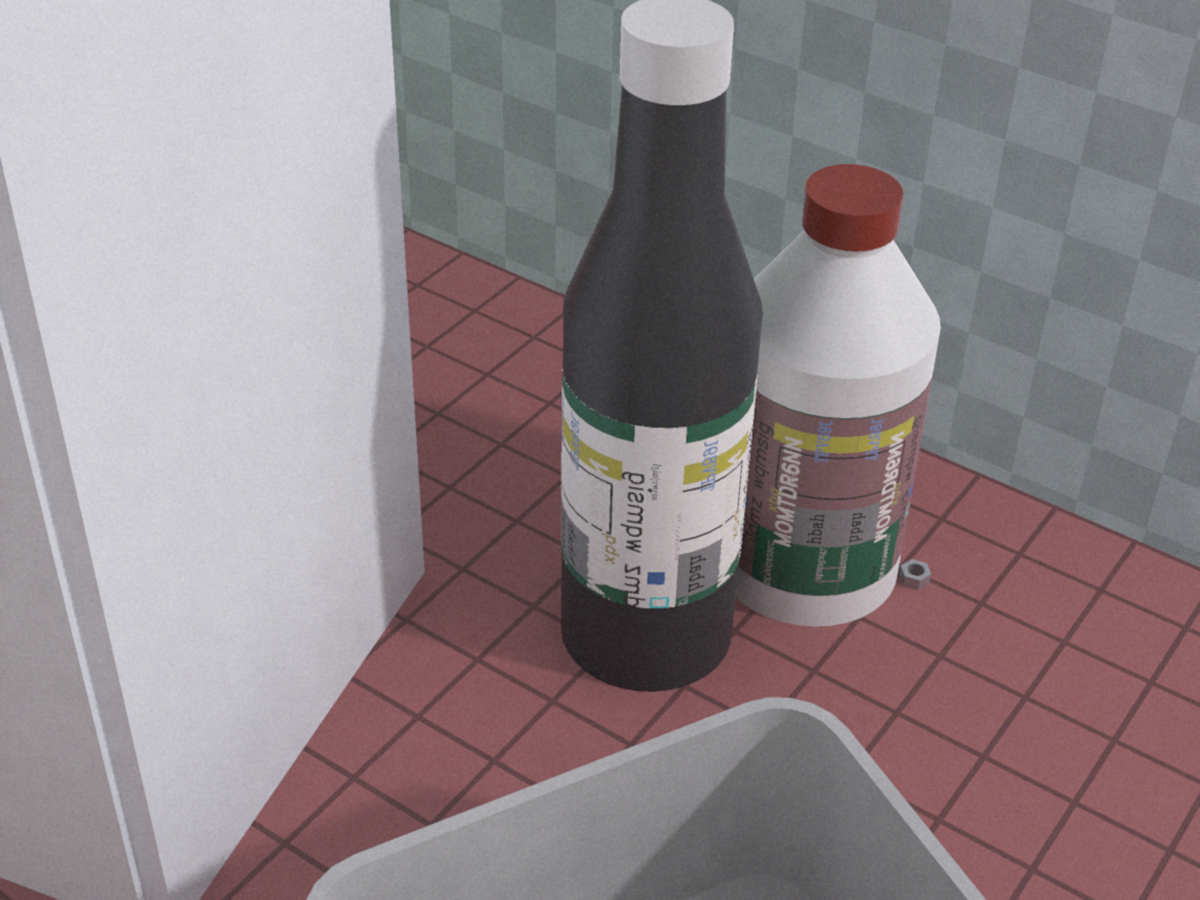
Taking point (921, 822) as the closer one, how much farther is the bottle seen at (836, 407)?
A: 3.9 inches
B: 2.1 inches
A

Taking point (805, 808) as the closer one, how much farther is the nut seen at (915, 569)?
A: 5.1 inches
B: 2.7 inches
A

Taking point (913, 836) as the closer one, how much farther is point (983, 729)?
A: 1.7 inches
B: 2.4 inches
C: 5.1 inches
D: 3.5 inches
C

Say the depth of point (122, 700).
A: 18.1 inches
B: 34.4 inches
A

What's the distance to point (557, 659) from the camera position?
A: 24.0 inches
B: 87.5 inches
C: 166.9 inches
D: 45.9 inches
A

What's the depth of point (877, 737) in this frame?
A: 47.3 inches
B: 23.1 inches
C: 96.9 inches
B

